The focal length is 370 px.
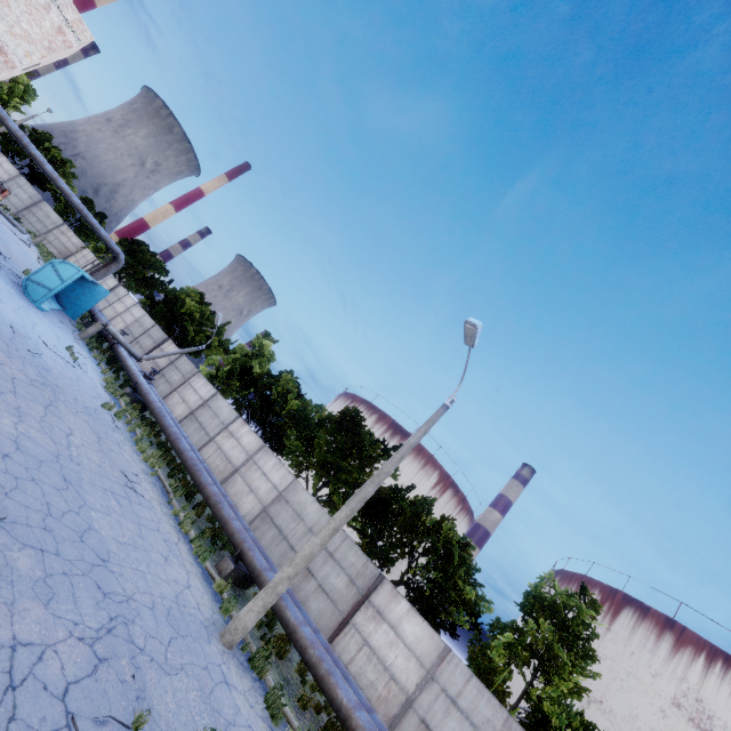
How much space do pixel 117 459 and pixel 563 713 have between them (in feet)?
54.1

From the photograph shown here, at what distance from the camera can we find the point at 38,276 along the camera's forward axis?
18484 millimetres

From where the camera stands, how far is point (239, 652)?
29.8ft

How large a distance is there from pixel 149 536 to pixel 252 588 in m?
5.62

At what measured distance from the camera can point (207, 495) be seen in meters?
14.0

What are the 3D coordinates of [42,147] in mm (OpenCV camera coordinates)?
(-39975, -26956, 45281)

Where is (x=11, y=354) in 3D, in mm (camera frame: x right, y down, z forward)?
(-10941, -336, 11312)

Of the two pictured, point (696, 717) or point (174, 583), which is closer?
point (174, 583)

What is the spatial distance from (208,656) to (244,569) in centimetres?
488

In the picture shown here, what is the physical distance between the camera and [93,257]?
4353 centimetres

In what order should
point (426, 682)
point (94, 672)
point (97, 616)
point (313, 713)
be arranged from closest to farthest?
point (94, 672) → point (97, 616) → point (313, 713) → point (426, 682)

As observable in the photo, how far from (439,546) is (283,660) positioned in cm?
712

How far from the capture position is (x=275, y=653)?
35.5 feet

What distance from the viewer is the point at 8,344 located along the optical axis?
11711 millimetres

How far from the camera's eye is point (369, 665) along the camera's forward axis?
462 inches

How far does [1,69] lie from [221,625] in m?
32.1

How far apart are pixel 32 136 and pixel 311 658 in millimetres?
61957

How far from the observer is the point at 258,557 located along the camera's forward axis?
11961mm

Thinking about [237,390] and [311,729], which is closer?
[311,729]

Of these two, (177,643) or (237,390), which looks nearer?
(177,643)

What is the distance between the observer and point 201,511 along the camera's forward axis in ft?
47.8

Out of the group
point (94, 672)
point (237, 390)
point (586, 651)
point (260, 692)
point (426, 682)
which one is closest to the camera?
point (94, 672)

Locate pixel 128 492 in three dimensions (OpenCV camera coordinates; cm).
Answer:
(-699, 376, 1078)
